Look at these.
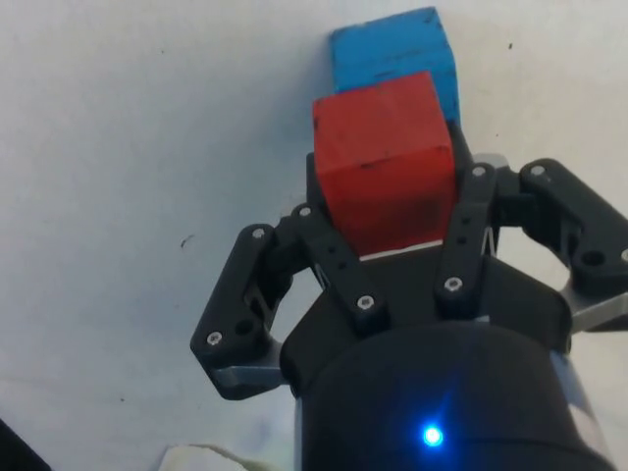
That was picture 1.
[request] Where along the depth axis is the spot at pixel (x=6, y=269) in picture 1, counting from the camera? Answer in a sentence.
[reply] The camera is separated from the spot at pixel (x=6, y=269) in picture 1 by 39.8cm.
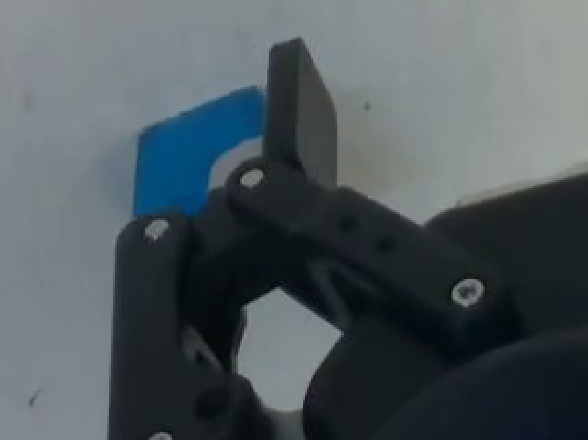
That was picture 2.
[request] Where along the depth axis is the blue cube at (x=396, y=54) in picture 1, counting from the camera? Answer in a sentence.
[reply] The z-distance from the camera to the blue cube at (x=396, y=54) in picture 1 is 25.0cm.
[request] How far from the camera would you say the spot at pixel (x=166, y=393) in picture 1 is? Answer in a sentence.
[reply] The estimated depth of the spot at pixel (x=166, y=393) in picture 1 from the camera is 51.3cm.
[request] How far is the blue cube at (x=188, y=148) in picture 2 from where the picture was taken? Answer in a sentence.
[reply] Along the camera's viewing axis, the blue cube at (x=188, y=148) in picture 2 is 44.6cm out.
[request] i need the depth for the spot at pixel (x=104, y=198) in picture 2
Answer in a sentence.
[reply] The estimated depth of the spot at pixel (x=104, y=198) in picture 2 from the camera is 49.4cm.
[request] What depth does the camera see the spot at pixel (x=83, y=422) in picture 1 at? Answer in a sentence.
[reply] The spot at pixel (x=83, y=422) in picture 1 sits 54.7cm from the camera.
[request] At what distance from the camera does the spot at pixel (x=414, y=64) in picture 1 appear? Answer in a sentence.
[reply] The camera sees the spot at pixel (x=414, y=64) in picture 1 at a depth of 24.3cm.
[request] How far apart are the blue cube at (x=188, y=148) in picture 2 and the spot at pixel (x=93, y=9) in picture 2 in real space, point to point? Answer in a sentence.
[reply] Between the blue cube at (x=188, y=148) in picture 2 and the spot at pixel (x=93, y=9) in picture 2, the distance is 5.9cm.
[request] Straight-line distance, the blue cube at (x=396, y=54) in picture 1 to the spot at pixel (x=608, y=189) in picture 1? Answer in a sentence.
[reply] The real-world distance between the blue cube at (x=396, y=54) in picture 1 and the spot at pixel (x=608, y=189) in picture 1 is approximately 17.9cm.
